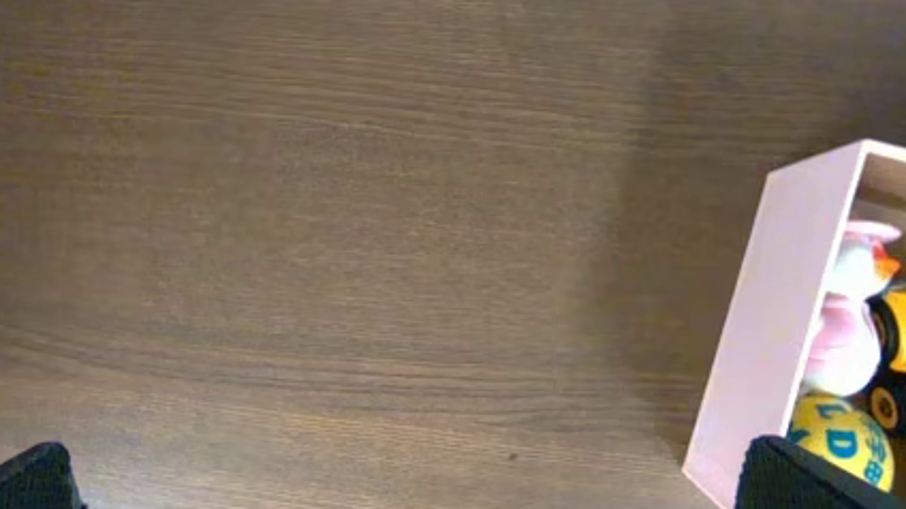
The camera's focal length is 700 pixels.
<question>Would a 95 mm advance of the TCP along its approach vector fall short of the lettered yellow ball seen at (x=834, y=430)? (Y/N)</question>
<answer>Y</answer>
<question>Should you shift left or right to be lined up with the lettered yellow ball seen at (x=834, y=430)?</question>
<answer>Right</answer>
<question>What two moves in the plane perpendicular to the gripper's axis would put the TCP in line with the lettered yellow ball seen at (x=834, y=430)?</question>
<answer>Right by 209 mm / down by 169 mm</answer>
